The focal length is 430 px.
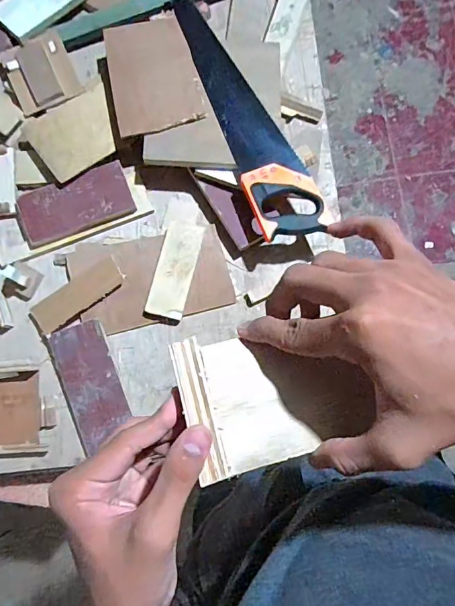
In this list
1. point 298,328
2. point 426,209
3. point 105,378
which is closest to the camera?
point 298,328

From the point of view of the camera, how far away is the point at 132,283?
0.748 m

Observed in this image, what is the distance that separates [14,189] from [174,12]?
43.8cm

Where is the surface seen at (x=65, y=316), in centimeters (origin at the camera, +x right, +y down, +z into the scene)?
(-28.0, 2.3, 74.0)

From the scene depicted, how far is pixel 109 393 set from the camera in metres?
0.723

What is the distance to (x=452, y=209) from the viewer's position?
4.622 feet

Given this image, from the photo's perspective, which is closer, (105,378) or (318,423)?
(318,423)

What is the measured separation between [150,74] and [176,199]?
0.731ft

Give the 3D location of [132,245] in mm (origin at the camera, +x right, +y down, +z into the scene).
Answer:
(-166, -102, 750)

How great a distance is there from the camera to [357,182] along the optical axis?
4.710 ft

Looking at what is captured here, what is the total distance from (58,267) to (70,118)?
0.272m

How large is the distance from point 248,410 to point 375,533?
15.2 cm

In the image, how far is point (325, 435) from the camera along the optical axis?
10.34 inches

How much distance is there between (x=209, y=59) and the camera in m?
0.768

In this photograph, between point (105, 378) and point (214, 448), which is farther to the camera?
point (105, 378)

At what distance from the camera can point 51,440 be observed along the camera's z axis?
2.386 feet

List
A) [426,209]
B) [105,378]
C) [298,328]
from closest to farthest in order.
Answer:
1. [298,328]
2. [105,378]
3. [426,209]

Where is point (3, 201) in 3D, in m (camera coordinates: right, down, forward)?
(-0.398, -0.181, 0.763)

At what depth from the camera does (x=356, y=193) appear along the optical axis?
1428 mm

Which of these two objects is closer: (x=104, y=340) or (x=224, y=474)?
(x=224, y=474)

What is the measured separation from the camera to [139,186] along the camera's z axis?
30.64 inches

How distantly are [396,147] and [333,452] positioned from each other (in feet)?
4.759

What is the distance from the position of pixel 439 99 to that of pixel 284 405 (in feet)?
5.203
